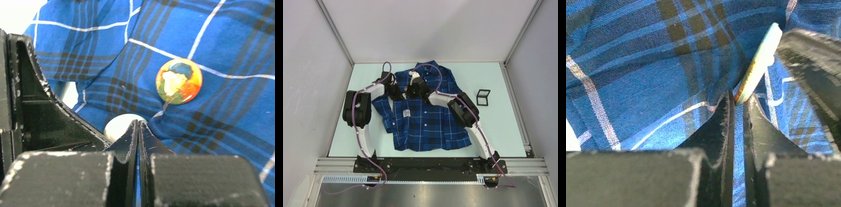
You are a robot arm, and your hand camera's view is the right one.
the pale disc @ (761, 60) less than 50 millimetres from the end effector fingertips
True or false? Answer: true
